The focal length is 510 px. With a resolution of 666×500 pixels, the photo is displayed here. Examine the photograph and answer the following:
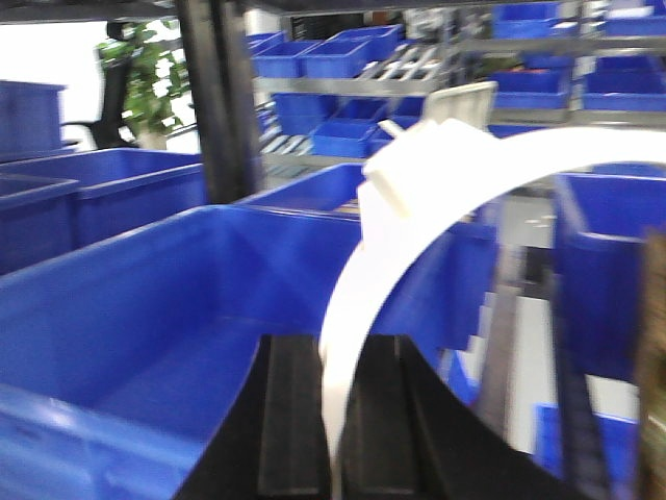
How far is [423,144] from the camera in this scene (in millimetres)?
116

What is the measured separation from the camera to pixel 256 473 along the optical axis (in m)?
0.07

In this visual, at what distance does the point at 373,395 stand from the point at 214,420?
445 mm

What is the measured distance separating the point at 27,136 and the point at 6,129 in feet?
0.15

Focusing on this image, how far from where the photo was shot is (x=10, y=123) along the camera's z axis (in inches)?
41.38

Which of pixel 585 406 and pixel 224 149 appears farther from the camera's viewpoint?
pixel 224 149

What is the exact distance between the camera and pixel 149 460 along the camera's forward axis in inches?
9.62

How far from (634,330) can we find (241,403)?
58.9 cm

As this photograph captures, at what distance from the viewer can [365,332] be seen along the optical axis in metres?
0.10

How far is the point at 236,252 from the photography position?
26.97 inches

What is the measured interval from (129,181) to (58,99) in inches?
21.01

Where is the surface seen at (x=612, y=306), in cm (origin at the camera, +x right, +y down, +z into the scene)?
(30.6, 8.1, 56.6)

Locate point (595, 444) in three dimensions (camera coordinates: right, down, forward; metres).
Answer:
(0.252, 0.202, 0.495)

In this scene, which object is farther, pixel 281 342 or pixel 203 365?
pixel 203 365

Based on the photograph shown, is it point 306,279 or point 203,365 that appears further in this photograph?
point 306,279

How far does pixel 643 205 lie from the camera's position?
0.88 metres

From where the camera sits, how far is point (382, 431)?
8.4 cm

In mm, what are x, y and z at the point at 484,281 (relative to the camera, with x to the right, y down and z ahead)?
(180, 58, 610)

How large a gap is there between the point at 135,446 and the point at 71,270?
0.28 metres

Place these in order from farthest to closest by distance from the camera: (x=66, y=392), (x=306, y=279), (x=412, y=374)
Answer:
(x=306, y=279) > (x=66, y=392) > (x=412, y=374)

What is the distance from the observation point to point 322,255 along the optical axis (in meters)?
0.65

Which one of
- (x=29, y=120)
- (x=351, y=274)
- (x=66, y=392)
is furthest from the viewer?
(x=29, y=120)

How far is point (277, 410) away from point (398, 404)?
21 mm
